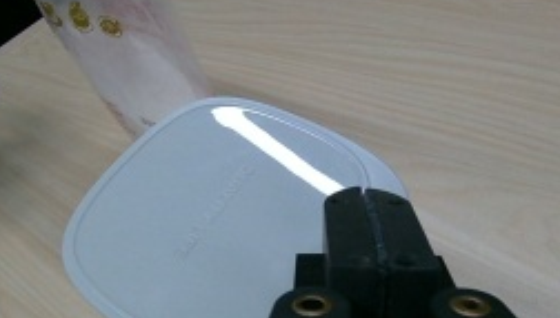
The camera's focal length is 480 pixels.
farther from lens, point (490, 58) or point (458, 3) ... Point (458, 3)
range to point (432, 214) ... 24.9 centimetres
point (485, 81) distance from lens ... 30.5 centimetres
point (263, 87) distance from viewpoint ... 36.9 centimetres
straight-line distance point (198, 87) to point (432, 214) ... 13.9 centimetres
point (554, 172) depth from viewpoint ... 24.4 centimetres
